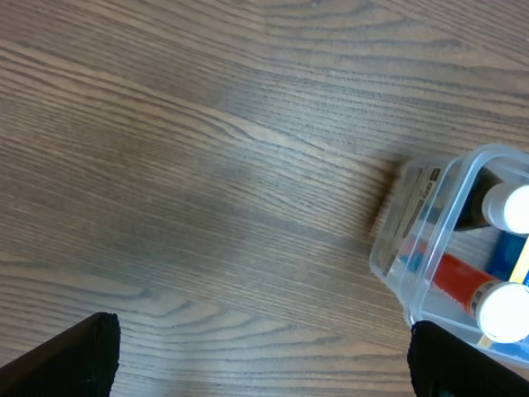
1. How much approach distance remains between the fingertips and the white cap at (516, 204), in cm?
Around 12.0 cm
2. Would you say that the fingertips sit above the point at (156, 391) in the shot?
Yes
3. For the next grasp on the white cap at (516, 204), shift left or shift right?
Right
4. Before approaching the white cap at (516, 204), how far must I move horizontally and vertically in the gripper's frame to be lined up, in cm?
Right by 14.8 cm / down by 2.1 cm
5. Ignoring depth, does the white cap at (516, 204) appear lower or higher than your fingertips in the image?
Higher
